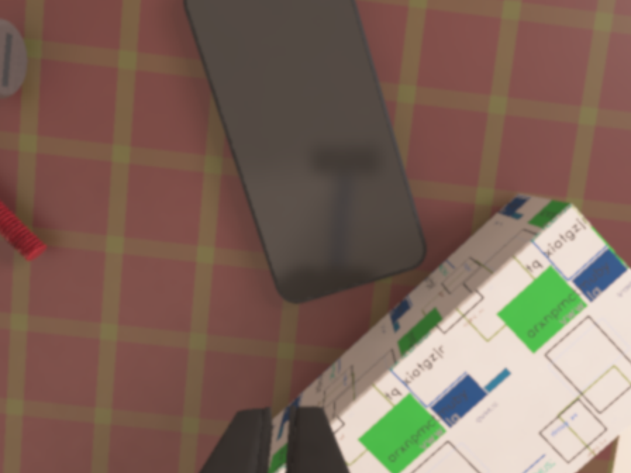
Tell me the distance from the camera to the surface at (59, 204). In cm, please. A rough figure will do. Spell it out.
Answer:
twenty-five centimetres
Estimate the distance between the camera and the box @ (489, 386). In cm, please. A rough figure will do. Spell it out.
Answer:
nineteen centimetres
Let me know the depth of the surface at (380, 19). In cm, please. A rough figure will do. Spell it out.
Answer:
twenty-three centimetres
Tell me the distance from the viewpoint to the phone @ (306, 121). In cm, please. A rough figure will do. Spell it out.
Answer:
twenty-three centimetres
What's the camera's distance to the surface at (327, 393)? In cm, please. A rough figure will do. Spell it out.
Answer:
twenty-two centimetres
Estimate how far from the lens the surface at (237, 385) is. In cm, please. A rough figure will do. Spell it out.
Answer:
twenty-five centimetres
So how far away from us is the surface at (282, 452) in this picture? In cm, please. A rough figure will do. Spell it out.
Answer:
twenty-one centimetres
